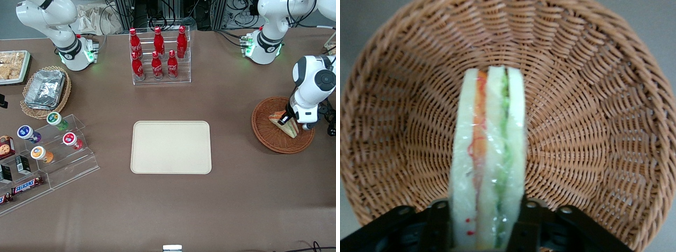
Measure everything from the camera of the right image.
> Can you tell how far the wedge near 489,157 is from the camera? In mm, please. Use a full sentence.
The wedge near 489,157 has a depth from the camera of 129 millimetres.
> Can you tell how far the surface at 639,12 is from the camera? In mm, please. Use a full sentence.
The surface at 639,12 has a depth from the camera of 195 millimetres.
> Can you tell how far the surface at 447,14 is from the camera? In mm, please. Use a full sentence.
The surface at 447,14 has a depth from the camera of 165 millimetres.
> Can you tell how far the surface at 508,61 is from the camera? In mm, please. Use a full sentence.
The surface at 508,61 has a depth from the camera of 202 millimetres.
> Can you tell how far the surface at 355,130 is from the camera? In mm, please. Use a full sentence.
The surface at 355,130 has a depth from the camera of 183 millimetres.
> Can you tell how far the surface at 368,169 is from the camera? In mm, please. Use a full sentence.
The surface at 368,169 has a depth from the camera of 197 millimetres.
